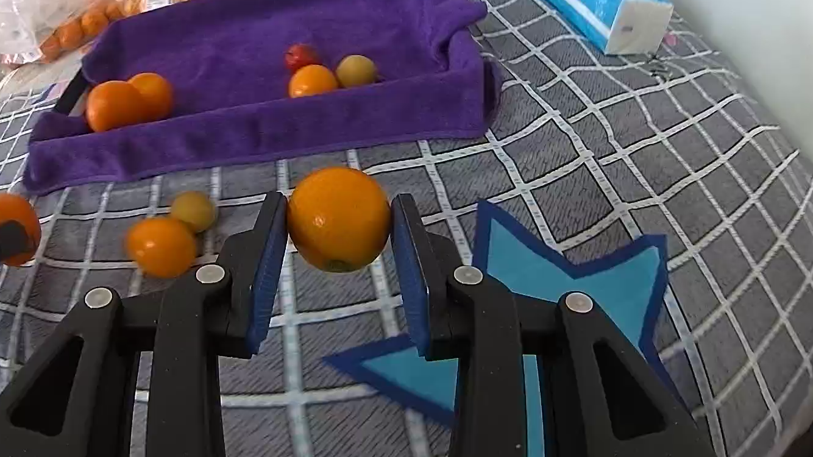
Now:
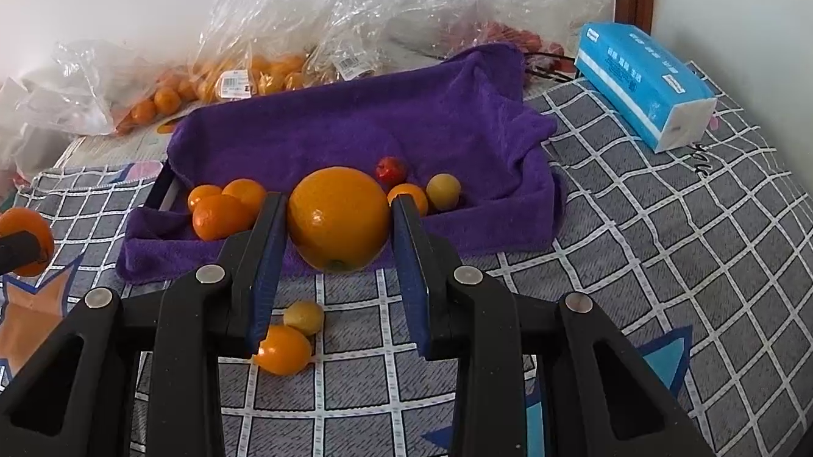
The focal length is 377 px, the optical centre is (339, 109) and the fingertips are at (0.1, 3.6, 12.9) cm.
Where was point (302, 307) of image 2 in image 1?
[190, 198]
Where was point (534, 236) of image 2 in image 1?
[460, 120]
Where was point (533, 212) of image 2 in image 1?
[457, 91]
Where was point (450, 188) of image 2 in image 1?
[363, 69]
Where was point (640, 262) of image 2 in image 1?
[593, 156]
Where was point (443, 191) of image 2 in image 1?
[356, 71]
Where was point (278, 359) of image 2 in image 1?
[158, 257]
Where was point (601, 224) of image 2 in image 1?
[542, 113]
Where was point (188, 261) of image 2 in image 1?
[86, 160]
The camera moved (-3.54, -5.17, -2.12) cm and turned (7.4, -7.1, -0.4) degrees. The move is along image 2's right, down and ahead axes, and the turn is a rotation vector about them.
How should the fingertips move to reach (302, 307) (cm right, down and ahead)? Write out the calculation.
In image 1: (190, 198)
Lens distortion: too large to triangulate
Depth by eye ≈ 21.1 cm
Right of the camera ≈ -2.3 cm
Down from the camera ≈ 12.4 cm
Offset = (right, down, depth) - fingertips = (-2.3, 12.4, 21.1) - (0.1, 3.6, 12.9) = (-2.4, 8.8, 8.2) cm
If I closed now, would that point be between the fingertips? no
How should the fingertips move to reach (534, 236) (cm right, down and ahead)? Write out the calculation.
In image 1: (460, 120)
Lens distortion: too large to triangulate
Depth by eye ≈ 21.8 cm
Right of the camera ≈ 13.0 cm
Down from the camera ≈ 8.5 cm
Offset = (right, down, depth) - fingertips = (13.0, 8.5, 21.8) - (0.1, 3.6, 12.9) = (12.9, 4.9, 8.9) cm
If I closed now, would that point be between the fingertips? no
